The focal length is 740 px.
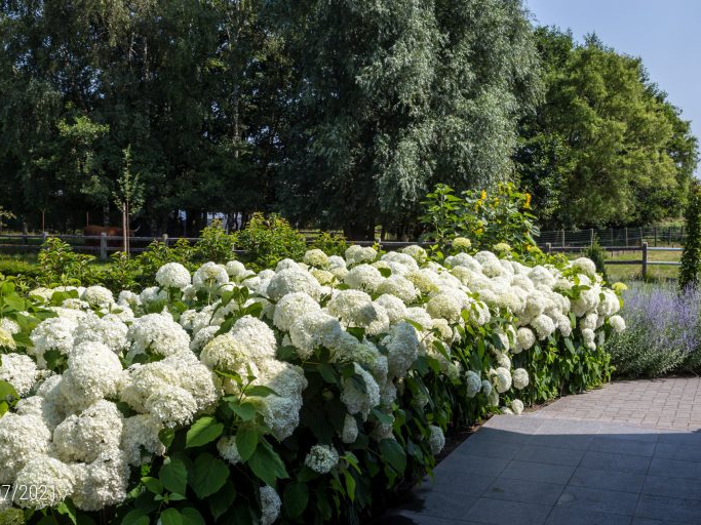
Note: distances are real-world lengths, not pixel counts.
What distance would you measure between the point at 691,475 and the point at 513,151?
75.9 feet

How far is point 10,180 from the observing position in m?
25.3

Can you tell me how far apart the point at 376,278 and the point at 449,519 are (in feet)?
3.88

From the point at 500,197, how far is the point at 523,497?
5.20 metres

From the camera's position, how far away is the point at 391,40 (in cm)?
1974

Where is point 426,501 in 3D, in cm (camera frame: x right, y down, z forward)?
(34, 106, 328)

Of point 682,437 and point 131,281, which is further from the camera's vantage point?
point 131,281

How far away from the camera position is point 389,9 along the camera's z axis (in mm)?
19126

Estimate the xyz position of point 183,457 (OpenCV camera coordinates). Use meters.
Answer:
(-0.48, 0.56, 2.09)

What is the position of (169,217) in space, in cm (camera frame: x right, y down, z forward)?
(-664, -164, 2701)

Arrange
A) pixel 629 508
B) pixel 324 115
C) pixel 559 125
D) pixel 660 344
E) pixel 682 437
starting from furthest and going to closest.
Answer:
pixel 559 125, pixel 324 115, pixel 660 344, pixel 682 437, pixel 629 508

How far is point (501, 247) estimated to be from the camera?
6638 millimetres

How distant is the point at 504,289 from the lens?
4.89 meters

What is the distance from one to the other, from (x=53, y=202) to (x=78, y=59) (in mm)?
4922

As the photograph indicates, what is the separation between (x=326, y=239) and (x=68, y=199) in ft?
58.1

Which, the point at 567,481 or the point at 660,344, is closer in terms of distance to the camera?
the point at 567,481

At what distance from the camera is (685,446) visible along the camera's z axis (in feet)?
13.8

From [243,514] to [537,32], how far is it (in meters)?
35.9

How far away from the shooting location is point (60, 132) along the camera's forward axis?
903 inches

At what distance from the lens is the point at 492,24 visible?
2200 centimetres

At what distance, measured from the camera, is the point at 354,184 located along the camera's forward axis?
2141 cm

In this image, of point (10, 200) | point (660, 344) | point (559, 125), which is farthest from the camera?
point (559, 125)

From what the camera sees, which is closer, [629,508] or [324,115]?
[629,508]
